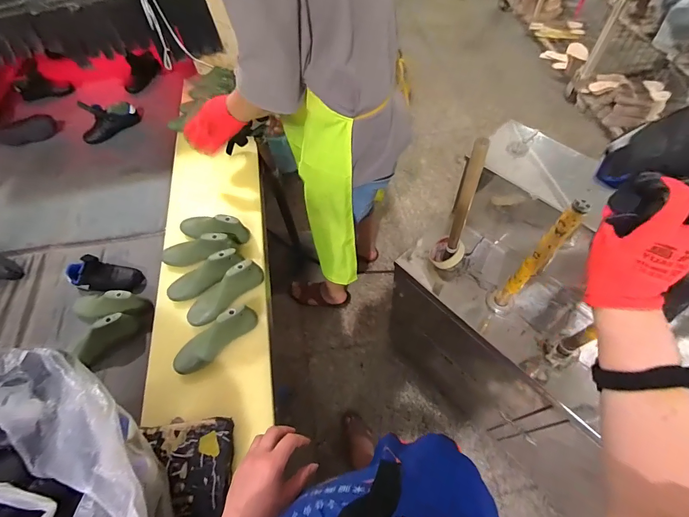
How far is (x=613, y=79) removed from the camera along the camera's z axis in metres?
1.994

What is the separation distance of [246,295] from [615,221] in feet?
2.282

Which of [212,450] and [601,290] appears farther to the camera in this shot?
[212,450]

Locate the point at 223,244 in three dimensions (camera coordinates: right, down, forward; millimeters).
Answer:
(-296, -33, 844)

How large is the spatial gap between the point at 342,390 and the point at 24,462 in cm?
107.9

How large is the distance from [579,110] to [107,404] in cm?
257.7

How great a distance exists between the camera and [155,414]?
27.54 inches

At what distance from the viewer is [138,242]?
101.5 centimetres

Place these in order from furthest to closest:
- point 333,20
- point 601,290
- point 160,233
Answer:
point 160,233
point 333,20
point 601,290

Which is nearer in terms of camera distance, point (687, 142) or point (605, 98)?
point (687, 142)

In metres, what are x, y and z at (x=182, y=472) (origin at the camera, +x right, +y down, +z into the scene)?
(-0.300, 0.396, 0.639)

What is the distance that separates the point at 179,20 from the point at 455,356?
5.054 ft

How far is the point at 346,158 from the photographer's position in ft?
2.663

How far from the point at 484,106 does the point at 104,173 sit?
7.060ft

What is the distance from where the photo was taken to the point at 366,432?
1.316 m

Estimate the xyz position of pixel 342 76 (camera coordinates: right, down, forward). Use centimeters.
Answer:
(-0.3, -35.0, 66.7)

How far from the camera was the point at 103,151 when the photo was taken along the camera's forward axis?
4.209 ft

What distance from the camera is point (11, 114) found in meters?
1.304

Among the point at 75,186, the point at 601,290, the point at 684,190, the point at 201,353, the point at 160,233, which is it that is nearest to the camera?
the point at 684,190

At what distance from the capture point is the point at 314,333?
150.5 cm

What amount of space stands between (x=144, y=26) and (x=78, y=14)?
196 millimetres

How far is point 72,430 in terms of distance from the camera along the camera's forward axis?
18.85 inches

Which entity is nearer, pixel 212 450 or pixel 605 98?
pixel 212 450
